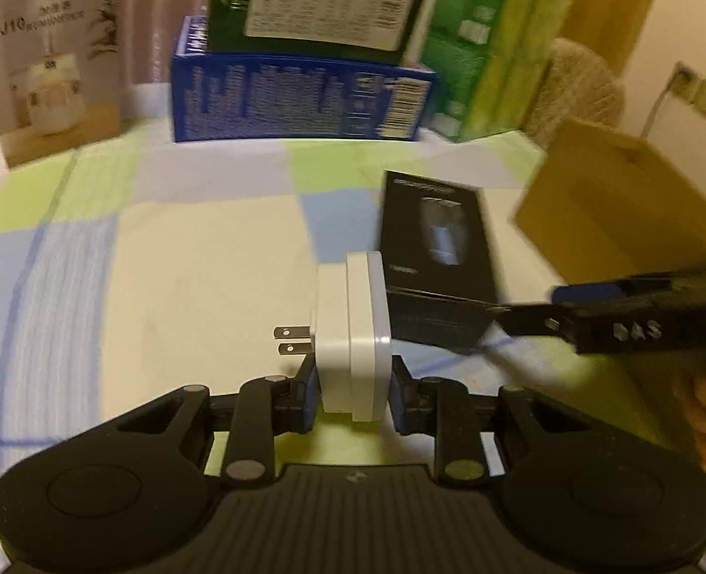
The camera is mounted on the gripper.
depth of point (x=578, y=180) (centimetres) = 27.3
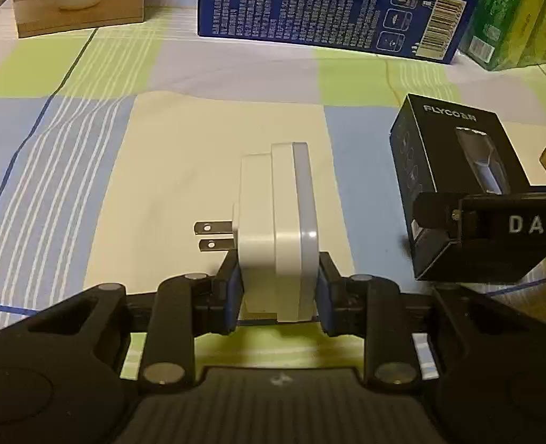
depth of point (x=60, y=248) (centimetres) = 19.4
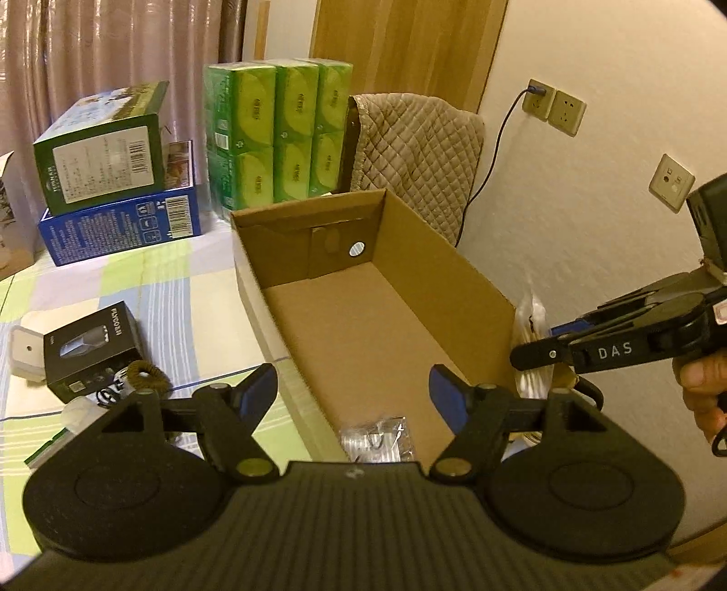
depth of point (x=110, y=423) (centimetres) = 6.6
